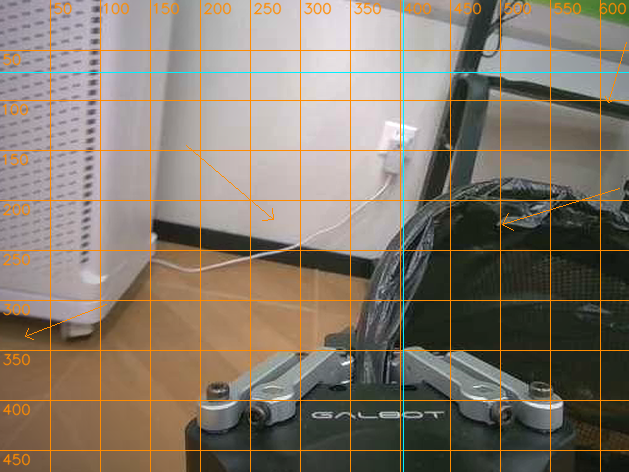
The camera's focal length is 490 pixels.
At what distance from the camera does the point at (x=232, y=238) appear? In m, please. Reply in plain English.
Seen from the camera, the point at (x=232, y=238) lies at a depth of 1.32 m.
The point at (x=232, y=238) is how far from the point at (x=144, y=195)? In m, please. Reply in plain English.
The point at (x=144, y=195) and the point at (x=232, y=238) sit about 0.39 m from each other.
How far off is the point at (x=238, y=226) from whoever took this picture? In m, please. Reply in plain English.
The distance between the lens and the point at (x=238, y=226) is 1.31 m.
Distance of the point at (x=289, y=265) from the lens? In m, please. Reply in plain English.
The range from the camera to the point at (x=289, y=265) is 1.34 m.
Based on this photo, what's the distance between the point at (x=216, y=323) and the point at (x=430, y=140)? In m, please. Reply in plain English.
The distance of the point at (x=216, y=323) from the point at (x=430, y=140) is about 0.69 m.
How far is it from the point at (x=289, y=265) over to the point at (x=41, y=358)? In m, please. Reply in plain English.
distance from the point at (x=289, y=265) to the point at (x=41, y=358) is roughly 0.67 m
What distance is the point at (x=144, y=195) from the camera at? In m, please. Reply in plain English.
The depth of the point at (x=144, y=195) is 0.96 m.
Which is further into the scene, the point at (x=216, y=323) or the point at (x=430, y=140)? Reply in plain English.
Of the two, the point at (x=216, y=323) and the point at (x=430, y=140), the farther is the point at (x=430, y=140).
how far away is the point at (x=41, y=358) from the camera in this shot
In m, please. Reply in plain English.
The depth at the point at (x=41, y=358) is 0.80 m.
